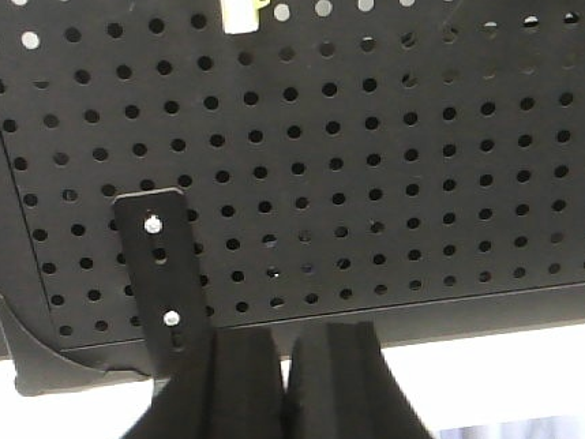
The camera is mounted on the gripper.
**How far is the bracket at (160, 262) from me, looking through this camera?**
287 millimeters.

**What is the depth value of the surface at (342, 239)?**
290 millimeters.

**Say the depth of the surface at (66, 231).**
281 millimeters.

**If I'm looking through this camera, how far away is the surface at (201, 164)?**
273 millimeters.

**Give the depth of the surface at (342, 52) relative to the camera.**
257 millimeters.

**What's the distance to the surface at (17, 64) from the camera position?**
251 millimeters.

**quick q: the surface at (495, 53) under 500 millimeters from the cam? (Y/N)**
Y.

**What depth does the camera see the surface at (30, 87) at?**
255 millimeters.

